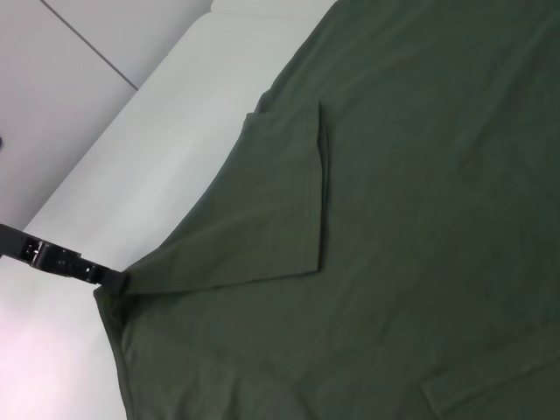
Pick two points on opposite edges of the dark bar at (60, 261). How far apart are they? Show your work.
Actual size ≈ 2.4 cm
Opposite edges: (56, 274), (65, 248)
Size in the image = √((65 − 56)² + (274 − 248)²) = 28 px
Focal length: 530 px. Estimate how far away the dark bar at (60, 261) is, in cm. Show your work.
Distance from the camera = focal length × actual size ÷ size in the image = 530 × 2.4 ÷ 28 = 45.4 cm
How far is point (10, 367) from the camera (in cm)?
61.3
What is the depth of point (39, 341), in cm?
60.5
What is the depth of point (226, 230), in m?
0.497
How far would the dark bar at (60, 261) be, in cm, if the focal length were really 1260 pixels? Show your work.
Distance from the camera = focal length × actual size ÷ size in the image = 1260 × 2.4 ÷ 28 = 108.0 cm
